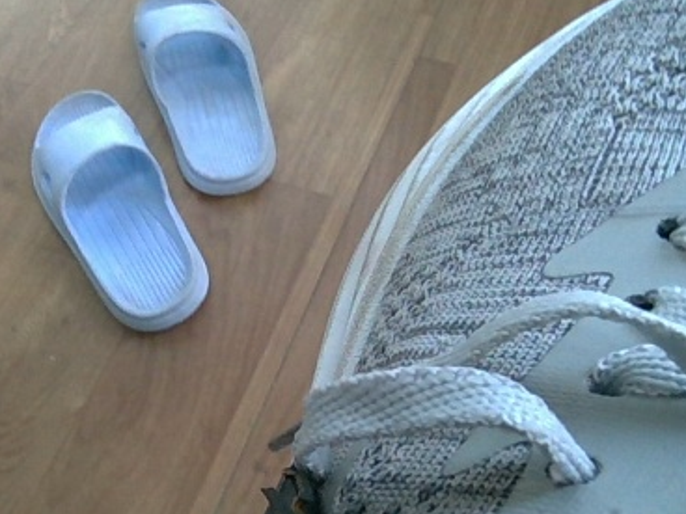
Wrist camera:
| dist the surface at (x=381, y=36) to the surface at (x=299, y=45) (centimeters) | 8 |
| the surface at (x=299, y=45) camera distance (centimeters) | 75 |
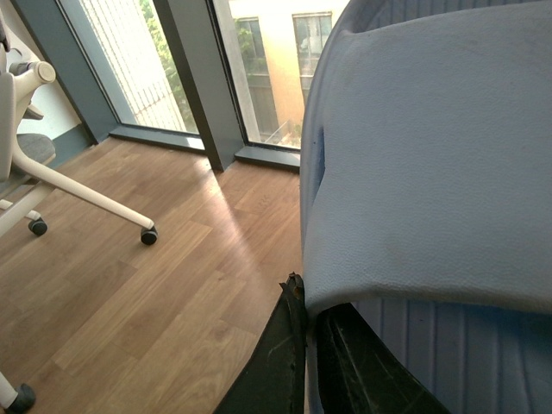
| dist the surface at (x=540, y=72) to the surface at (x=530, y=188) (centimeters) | 3 |
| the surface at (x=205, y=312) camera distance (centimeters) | 87 |
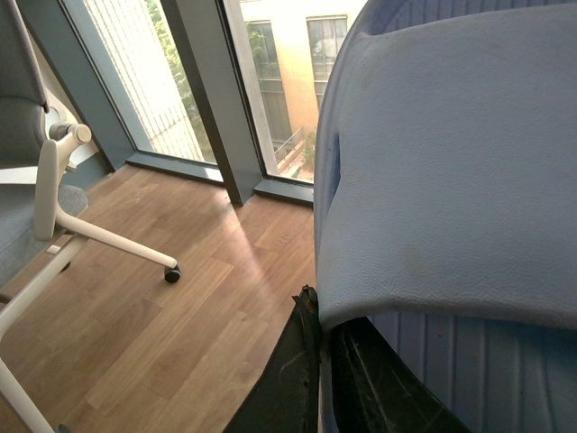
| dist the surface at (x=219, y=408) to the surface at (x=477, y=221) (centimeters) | 81 |
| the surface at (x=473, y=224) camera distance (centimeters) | 7 |
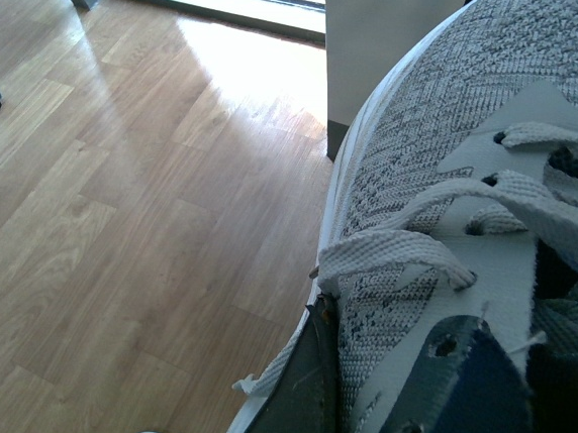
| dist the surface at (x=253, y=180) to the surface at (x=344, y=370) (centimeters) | 80 |
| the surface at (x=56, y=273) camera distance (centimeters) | 80 |
